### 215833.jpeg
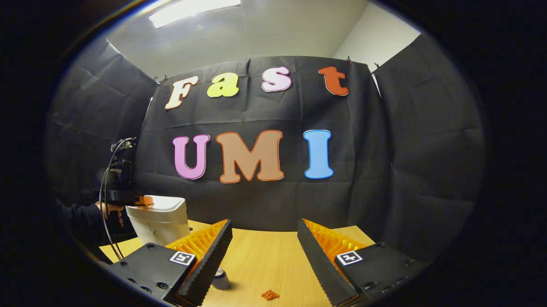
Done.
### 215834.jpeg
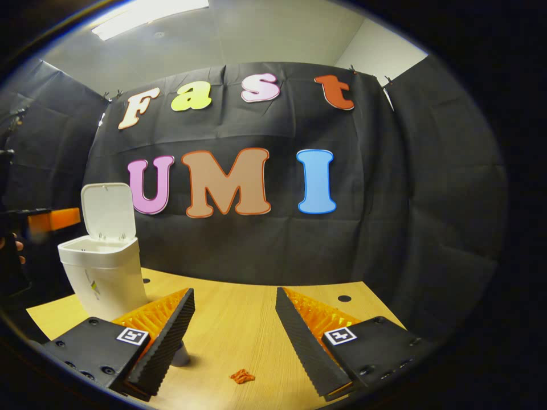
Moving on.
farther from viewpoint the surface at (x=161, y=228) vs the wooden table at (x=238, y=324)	The surface at (x=161, y=228).
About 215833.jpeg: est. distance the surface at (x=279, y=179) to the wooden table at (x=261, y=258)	45 cm.
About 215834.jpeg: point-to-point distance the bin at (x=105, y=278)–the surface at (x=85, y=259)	7 cm.
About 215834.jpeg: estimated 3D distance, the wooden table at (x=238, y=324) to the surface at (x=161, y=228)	60 cm.
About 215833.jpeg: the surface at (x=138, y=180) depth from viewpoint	89 cm.
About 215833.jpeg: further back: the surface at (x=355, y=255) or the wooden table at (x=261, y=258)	The wooden table at (x=261, y=258).
